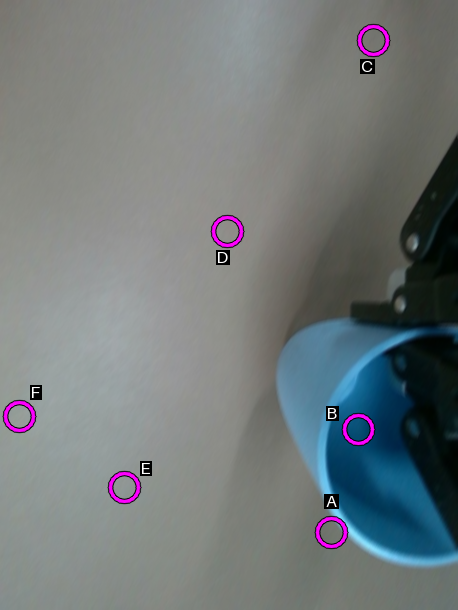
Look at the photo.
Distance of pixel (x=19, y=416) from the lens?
22.8 centimeters.

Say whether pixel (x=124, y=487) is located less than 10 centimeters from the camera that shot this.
No.

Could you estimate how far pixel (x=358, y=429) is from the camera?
19.4 centimeters.

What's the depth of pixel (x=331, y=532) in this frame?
25.2 centimeters.

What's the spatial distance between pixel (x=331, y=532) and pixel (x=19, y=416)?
22.0 centimeters.

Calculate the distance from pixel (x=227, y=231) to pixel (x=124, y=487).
18.0 centimeters.

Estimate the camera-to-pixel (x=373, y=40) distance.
27.2 centimeters.

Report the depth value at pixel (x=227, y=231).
25.5 centimeters.

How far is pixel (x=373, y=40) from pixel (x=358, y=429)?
27.5 centimeters.

